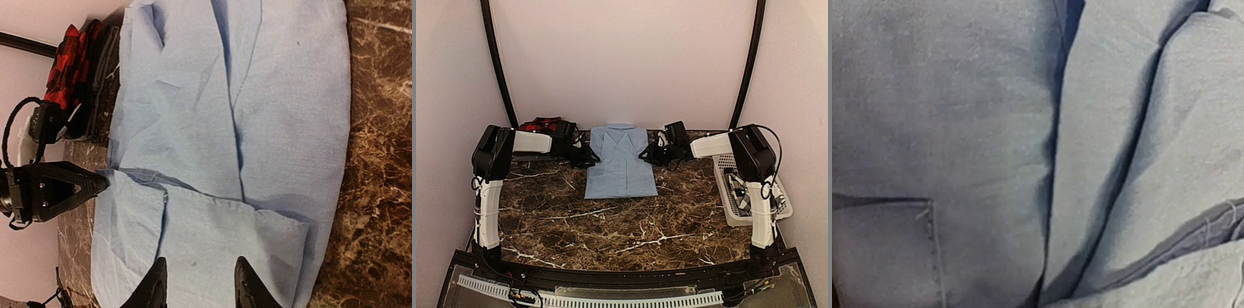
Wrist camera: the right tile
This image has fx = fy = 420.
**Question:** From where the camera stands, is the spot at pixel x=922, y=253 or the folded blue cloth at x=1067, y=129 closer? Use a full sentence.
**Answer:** The spot at pixel x=922, y=253 and the folded blue cloth at x=1067, y=129 differ in depth, and the closer of them is the spot at pixel x=922, y=253.

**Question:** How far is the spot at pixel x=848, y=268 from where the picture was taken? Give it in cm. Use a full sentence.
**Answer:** The z-distance from the camera to the spot at pixel x=848, y=268 is 7.6 centimetres.

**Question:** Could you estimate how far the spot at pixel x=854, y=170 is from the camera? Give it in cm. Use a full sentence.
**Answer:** The distance from the camera to the spot at pixel x=854, y=170 is 7.6 centimetres.

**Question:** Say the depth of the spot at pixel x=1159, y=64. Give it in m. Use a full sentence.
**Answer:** The spot at pixel x=1159, y=64 appears at a camera distance of 0.127 metres.

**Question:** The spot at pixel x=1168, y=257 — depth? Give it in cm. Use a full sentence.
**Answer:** Along the camera's viewing axis, the spot at pixel x=1168, y=257 is 12.4 centimetres out.

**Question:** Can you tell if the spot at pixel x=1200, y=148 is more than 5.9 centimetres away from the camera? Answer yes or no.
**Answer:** yes

